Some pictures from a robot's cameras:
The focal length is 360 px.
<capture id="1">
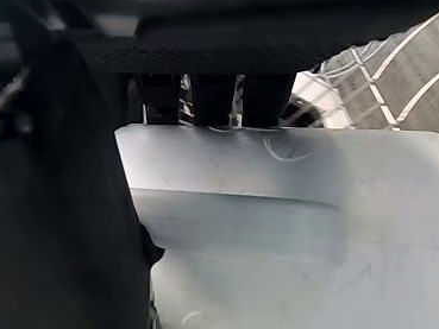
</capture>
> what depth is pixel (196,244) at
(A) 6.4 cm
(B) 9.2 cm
B
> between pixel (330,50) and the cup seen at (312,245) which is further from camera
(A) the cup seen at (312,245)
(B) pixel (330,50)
A
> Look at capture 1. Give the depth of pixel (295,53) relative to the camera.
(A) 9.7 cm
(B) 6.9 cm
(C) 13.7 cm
B
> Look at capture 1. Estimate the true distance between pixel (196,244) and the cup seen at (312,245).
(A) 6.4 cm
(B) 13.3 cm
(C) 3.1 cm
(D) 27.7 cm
C
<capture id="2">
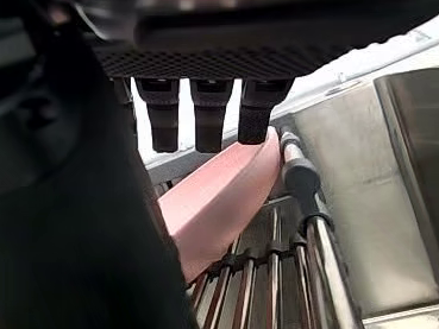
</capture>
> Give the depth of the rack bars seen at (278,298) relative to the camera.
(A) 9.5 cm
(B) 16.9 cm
A
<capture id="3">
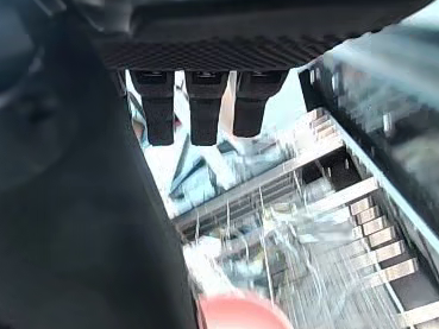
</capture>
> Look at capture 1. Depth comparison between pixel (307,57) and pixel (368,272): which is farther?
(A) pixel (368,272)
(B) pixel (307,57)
A
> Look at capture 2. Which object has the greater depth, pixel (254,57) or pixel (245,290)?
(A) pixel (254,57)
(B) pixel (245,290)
B
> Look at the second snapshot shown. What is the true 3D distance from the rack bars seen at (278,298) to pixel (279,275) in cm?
0.8 cm.
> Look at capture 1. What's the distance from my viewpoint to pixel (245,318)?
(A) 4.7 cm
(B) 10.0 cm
B
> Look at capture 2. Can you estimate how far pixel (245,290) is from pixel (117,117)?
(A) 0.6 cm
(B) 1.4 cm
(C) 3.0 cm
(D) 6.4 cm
D
